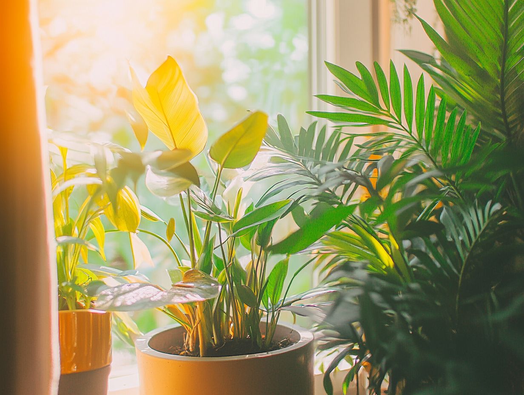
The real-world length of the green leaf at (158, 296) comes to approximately 13.2 cm.
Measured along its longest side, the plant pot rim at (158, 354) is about 22.9 cm.
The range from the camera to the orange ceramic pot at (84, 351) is 81.5 cm.
